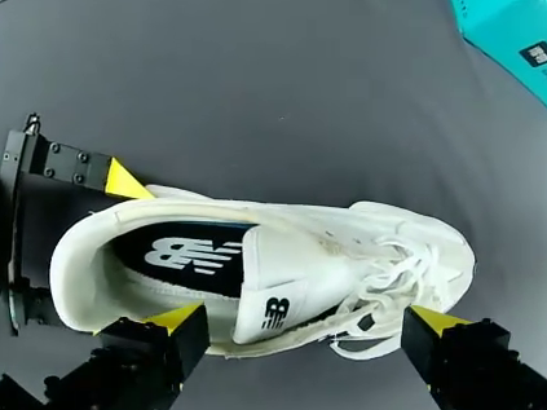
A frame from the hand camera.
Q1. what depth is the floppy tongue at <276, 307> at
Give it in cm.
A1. 10.7 cm

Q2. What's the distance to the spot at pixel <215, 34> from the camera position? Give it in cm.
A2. 20.2 cm

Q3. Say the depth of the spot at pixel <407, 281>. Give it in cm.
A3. 14.6 cm

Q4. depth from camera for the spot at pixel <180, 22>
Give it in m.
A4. 0.196 m

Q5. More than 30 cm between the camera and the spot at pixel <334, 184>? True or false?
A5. False

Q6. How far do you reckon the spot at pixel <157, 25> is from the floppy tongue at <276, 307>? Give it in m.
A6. 0.248 m

